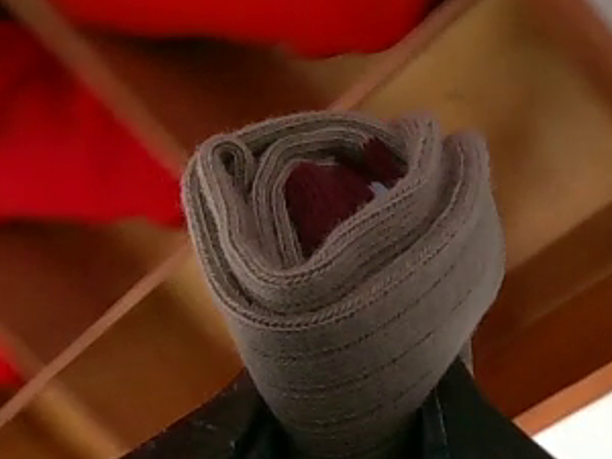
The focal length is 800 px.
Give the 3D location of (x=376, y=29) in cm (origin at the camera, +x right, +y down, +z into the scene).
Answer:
(1.5, -4.2, 17.0)

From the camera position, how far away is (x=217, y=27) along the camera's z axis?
178mm

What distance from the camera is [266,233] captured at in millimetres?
107

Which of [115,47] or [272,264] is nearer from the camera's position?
[272,264]

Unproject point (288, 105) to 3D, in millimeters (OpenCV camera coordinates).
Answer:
(-4, -34, 220)

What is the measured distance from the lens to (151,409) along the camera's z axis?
0.810 ft

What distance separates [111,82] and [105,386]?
0.314 ft

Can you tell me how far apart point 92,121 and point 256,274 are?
0.390 ft

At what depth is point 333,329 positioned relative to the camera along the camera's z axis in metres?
0.099

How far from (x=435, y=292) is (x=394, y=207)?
0.041 feet

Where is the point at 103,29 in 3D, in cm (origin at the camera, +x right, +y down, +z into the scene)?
(-4.6, -4.6, 19.1)

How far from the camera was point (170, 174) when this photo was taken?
205mm

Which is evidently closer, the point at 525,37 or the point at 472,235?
the point at 472,235

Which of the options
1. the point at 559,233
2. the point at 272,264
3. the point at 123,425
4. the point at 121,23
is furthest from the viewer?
the point at 123,425

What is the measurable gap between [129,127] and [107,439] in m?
0.094

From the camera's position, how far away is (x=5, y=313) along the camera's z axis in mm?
236

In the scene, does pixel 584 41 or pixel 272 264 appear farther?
pixel 584 41

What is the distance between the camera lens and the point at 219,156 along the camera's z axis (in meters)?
0.115

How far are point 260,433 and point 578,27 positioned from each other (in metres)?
0.102

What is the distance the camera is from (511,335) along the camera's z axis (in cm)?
22.4

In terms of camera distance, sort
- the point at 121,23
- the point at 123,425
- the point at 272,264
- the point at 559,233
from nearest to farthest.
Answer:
the point at 272,264 < the point at 121,23 < the point at 559,233 < the point at 123,425

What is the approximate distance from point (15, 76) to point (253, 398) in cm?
13.5

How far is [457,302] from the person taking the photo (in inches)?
4.21
